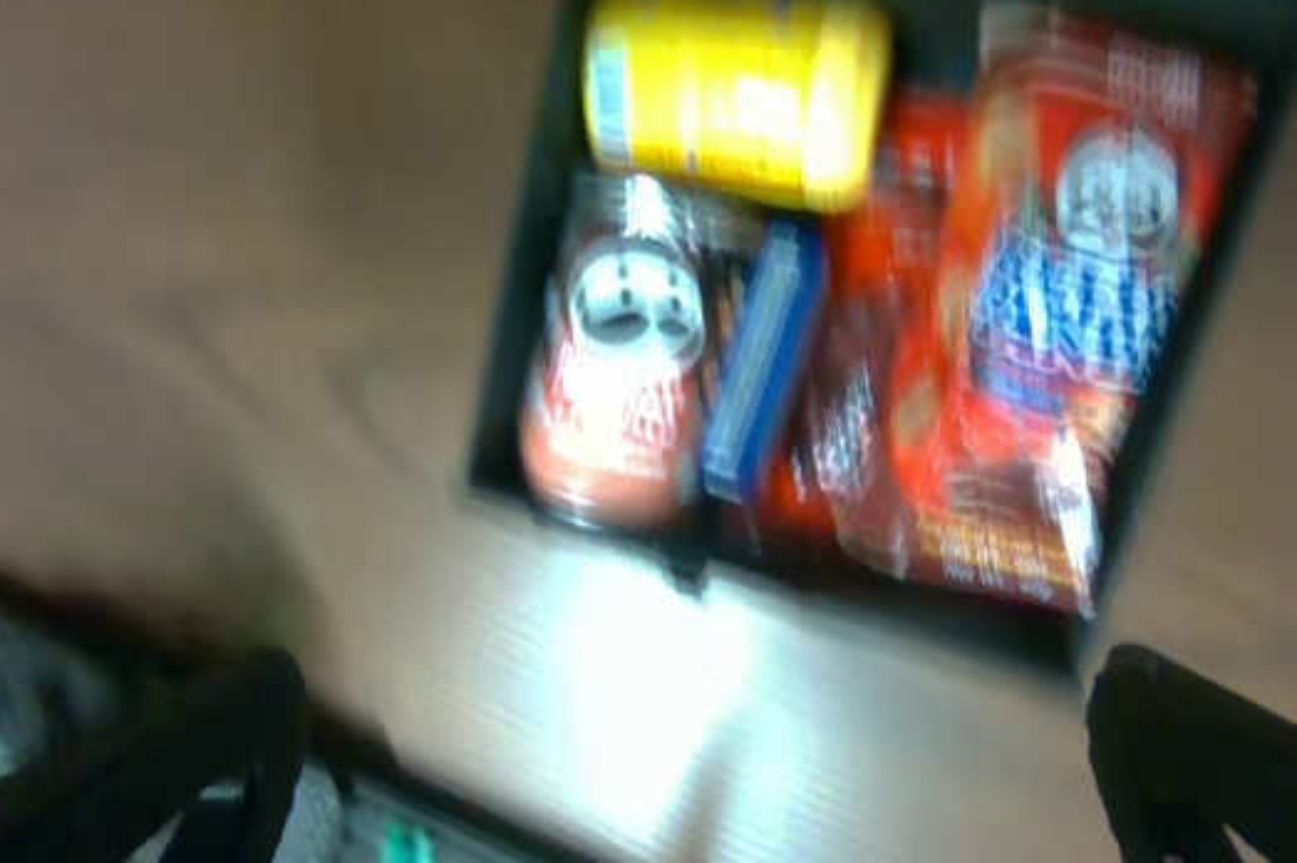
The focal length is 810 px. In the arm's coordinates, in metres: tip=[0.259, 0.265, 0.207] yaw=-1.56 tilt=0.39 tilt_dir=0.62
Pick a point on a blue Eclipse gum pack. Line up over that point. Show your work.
Blue Eclipse gum pack: pixel (777, 328)
Where the gripper would land: (821, 464)
Offset right in the picture ≈ -0.014 m
Offset up in the picture ≈ 0.044 m
Picture right, in the arm's axes = (cos(yaw), sin(yaw)) = (cos(-1.56), sin(-1.56)) = (0.011, -1.000)
Picture up, in the arm's axes = (-sin(yaw), cos(yaw)) = (1.000, 0.011)
Move = offset right × picture right + offset up × picture up = -0.014 × (0.011, -1.000) + 0.044 × (1.000, 0.011) = (0.044, 0.014) m
Goal = tip + move = (0.259, 0.265) + (0.044, 0.014) = (0.303, 0.279) m
Distance to move = √(0.044² + 0.014²) = 0.046 m
Lined up before moving (within 0.02 m)? 0.046 ≥ 0.02, so no
